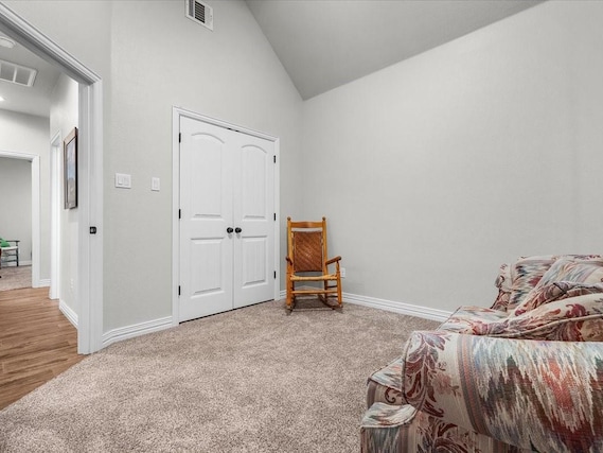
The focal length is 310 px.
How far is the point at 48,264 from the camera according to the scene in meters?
4.86

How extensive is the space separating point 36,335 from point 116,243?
1.14 meters

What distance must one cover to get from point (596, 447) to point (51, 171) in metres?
5.12

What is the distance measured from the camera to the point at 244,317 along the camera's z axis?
3019mm

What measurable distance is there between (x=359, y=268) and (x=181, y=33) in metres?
2.96

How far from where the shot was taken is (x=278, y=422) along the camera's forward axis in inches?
55.1

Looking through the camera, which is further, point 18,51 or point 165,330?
point 18,51

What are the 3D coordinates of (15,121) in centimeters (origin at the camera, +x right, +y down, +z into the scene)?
(-465, -171, 507)

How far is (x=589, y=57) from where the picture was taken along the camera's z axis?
2156 mm

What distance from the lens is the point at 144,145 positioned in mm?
2625

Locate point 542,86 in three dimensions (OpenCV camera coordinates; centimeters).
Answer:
(185, -107, 234)

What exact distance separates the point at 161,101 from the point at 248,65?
1.21 meters

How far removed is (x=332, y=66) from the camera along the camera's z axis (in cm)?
354

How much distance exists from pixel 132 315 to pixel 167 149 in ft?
4.77

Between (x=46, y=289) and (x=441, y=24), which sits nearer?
(x=441, y=24)

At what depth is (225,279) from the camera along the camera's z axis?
323 centimetres

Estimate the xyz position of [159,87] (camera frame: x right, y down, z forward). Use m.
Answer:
(-1.24, -1.22, 2.72)

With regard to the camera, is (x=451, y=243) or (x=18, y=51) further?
(x=18, y=51)

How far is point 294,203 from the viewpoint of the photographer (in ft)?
13.1

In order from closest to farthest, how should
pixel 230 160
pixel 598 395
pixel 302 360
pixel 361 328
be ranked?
pixel 598 395 → pixel 302 360 → pixel 361 328 → pixel 230 160

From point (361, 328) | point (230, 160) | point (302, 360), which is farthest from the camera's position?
point (230, 160)

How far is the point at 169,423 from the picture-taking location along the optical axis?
1407 millimetres

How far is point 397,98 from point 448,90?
0.51m
